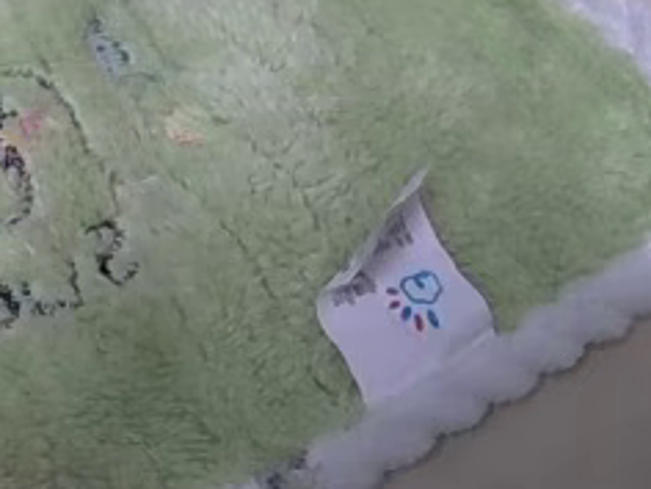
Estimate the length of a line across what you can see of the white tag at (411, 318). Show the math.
Physical span ≈ 2.1 cm
Endpoints: (367, 240), (438, 365)
Apparent span = √((438 − 367)² + (365 − 240)²) = 144 px
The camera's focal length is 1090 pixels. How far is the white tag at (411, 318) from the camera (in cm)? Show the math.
Distance from the camera = focal length × physical span ÷ apparent span = 1090 × 2.1 ÷ 144 = 15.9 cm
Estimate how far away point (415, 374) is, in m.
0.147
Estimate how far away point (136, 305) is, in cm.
15.0
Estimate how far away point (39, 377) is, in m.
0.142
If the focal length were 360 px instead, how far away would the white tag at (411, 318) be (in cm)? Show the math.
Distance from the camera = focal length × physical span ÷ apparent span = 360 × 2.1 ÷ 144 = 5.2 cm
